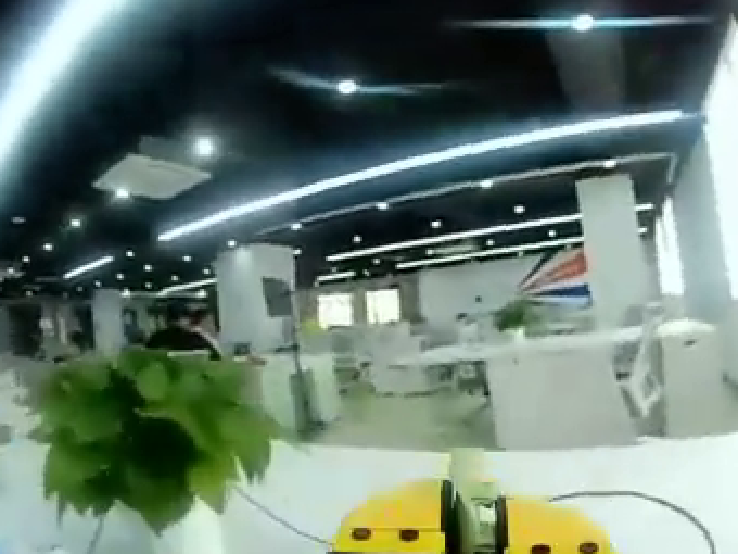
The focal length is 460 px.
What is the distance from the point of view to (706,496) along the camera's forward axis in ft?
1.547

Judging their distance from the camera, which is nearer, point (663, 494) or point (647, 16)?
point (663, 494)

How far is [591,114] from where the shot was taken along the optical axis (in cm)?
362.9

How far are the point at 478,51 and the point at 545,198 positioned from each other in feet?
7.619

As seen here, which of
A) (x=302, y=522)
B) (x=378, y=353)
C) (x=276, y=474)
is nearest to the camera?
(x=302, y=522)

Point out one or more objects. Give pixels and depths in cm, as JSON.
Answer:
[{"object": "plant", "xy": [153, 435], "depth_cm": 46.8}]

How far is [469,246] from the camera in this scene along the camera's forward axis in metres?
4.842

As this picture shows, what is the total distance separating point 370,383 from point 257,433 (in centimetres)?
442.0

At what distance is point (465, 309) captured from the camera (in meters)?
4.726

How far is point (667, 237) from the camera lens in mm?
4447

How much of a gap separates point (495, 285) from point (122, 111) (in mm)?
3998

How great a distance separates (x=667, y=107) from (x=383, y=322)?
360.8 cm

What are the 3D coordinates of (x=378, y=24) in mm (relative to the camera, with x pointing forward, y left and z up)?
(2733, 26, 1651)

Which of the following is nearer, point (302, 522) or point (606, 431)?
point (302, 522)

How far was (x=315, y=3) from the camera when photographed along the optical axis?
2485 mm

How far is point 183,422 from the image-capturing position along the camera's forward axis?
0.474m

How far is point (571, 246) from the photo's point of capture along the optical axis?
4.509m

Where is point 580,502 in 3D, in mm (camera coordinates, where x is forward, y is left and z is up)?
(588, -303, -353)
